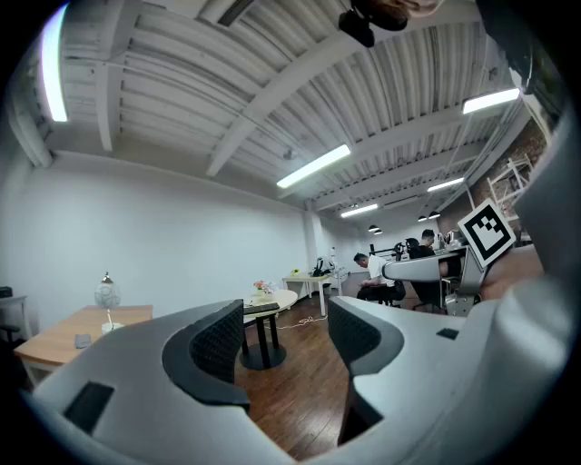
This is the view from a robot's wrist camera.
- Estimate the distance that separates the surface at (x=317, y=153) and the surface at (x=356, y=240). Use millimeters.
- The distance is about 4741 mm.
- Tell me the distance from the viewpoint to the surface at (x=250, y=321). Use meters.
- The camera is 2.172 m from the surface at (x=250, y=321).
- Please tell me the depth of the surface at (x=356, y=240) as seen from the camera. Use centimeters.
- That's 589.1 cm.
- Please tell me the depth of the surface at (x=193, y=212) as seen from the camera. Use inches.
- It's about 74.0 in away.
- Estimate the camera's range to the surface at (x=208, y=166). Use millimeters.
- Approximately 1998 mm.
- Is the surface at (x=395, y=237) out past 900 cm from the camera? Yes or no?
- no
